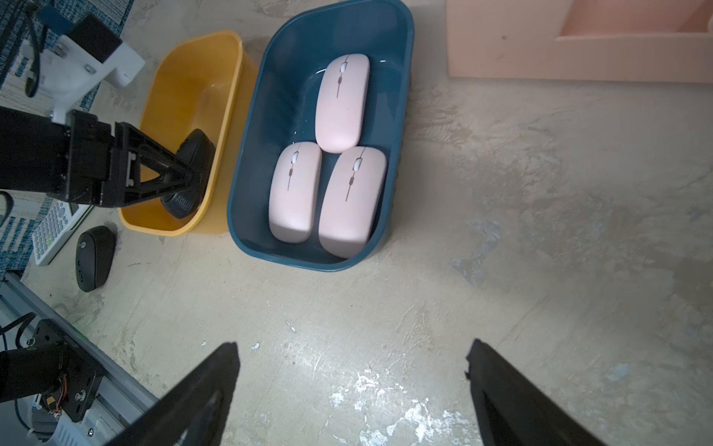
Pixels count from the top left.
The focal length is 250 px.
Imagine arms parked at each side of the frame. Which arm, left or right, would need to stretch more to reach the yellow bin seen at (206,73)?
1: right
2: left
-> 1
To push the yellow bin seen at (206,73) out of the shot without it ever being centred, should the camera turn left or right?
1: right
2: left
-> 1
